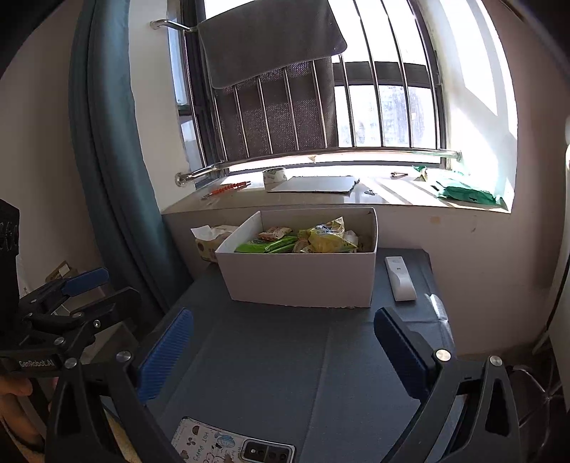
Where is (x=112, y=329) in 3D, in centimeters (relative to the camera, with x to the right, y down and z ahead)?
(-83.5, 41.2, 78.5)

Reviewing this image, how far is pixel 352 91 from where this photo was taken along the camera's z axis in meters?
0.722

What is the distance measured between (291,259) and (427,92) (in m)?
0.998

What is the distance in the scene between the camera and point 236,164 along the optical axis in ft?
3.405

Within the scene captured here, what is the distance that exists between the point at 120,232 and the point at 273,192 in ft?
1.899

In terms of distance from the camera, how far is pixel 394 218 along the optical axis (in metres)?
0.499

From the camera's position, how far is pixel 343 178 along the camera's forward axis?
74.6 centimetres

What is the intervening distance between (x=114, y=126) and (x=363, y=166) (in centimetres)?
102.6

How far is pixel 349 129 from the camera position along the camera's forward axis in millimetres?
816

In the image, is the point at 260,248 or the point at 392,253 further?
the point at 392,253

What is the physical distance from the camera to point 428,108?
0.672m

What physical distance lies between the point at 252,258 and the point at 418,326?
0.319m

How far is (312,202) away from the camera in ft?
1.874

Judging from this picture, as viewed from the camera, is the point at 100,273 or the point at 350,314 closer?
the point at 100,273

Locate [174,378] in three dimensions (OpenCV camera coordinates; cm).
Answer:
(-17.8, 22.2, 28.6)

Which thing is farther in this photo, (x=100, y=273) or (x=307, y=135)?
(x=307, y=135)

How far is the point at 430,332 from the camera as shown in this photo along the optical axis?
0.948ft
